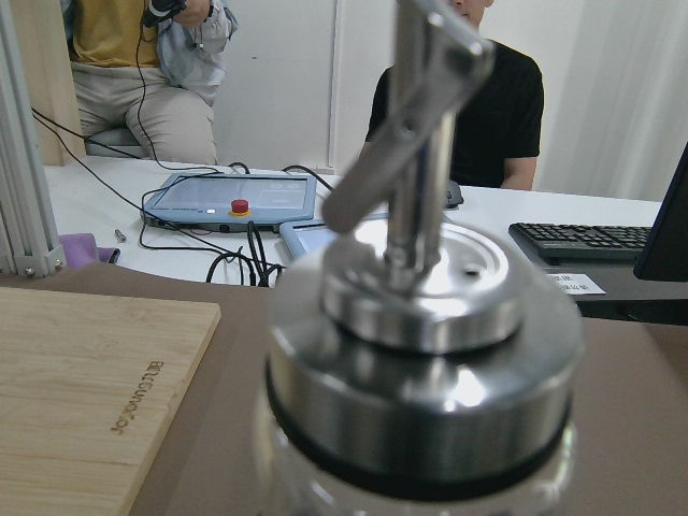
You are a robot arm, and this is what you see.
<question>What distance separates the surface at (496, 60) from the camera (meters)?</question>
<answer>around 1.301 m</answer>
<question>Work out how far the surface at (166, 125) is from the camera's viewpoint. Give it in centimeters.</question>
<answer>around 132.1 cm</answer>
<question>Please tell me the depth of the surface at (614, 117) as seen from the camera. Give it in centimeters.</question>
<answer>around 225.0 cm</answer>
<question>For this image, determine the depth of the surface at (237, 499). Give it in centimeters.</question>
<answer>around 29.3 cm</answer>
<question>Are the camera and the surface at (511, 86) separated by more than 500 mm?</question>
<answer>yep</answer>
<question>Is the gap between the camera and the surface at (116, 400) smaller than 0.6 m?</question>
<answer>yep</answer>
